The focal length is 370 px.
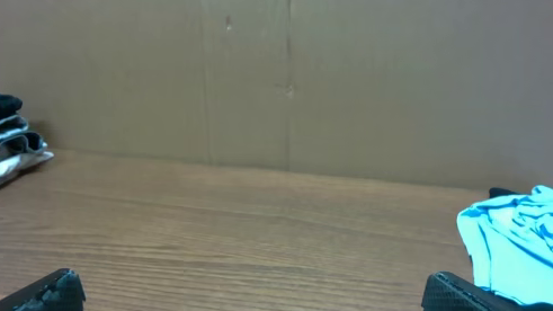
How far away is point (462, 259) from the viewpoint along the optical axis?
0.437 meters

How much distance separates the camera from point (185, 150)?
692 mm

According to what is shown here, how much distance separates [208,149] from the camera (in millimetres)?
682

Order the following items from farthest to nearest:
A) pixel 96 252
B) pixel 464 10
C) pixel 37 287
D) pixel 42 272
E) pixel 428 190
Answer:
pixel 428 190 > pixel 464 10 > pixel 96 252 > pixel 42 272 > pixel 37 287

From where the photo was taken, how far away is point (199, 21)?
0.598 m

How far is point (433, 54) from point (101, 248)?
0.535m

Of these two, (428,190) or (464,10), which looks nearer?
(464,10)

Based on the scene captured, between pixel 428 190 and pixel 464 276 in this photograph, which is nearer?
pixel 464 276

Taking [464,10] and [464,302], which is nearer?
[464,302]

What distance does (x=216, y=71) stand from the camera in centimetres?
62.5

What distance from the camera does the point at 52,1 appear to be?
24.66 inches

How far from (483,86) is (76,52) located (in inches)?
27.35

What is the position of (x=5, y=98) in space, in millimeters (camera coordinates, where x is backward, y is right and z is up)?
(-612, -481, 101)

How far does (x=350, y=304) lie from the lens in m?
0.364

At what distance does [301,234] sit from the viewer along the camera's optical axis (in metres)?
0.475

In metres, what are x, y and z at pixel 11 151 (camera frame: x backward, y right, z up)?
(-0.598, -0.457, 0.007)

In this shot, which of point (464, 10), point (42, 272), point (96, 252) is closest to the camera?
point (42, 272)

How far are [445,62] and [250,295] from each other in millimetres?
438

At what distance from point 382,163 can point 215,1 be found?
0.385 m

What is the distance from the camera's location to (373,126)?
615mm

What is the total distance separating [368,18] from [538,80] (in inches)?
10.17

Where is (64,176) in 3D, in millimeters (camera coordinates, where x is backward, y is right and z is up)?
(-623, -376, -37)

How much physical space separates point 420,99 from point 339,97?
0.124m
